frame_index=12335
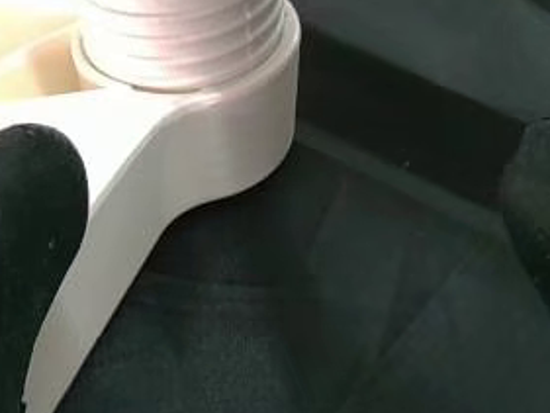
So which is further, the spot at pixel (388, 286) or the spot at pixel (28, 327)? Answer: The spot at pixel (388, 286)
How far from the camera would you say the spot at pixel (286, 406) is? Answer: 21.1 centimeters
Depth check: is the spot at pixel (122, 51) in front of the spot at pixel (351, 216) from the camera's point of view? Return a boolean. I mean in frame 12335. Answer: True
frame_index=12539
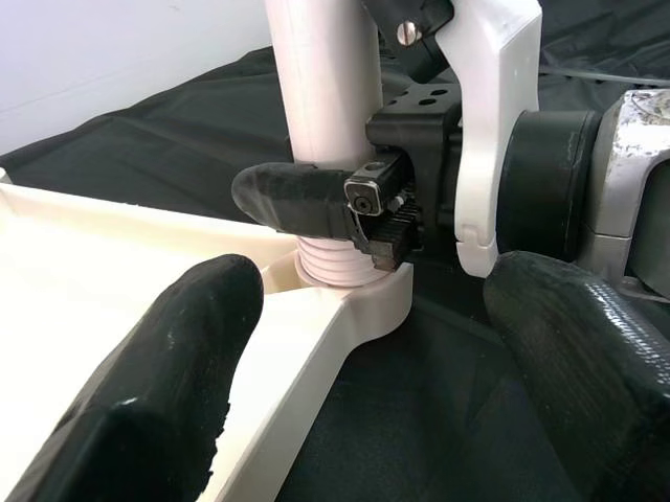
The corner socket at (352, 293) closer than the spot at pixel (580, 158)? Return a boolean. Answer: False
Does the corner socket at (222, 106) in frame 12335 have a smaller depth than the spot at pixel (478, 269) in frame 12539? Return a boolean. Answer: False
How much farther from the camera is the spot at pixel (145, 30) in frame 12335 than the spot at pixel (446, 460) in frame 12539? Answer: 3.7 centimeters
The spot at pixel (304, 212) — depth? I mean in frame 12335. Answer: 25.3 centimeters
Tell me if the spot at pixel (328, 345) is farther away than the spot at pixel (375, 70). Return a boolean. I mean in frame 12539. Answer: True
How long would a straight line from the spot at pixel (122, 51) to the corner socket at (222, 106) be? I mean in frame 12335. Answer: 3.0 centimeters
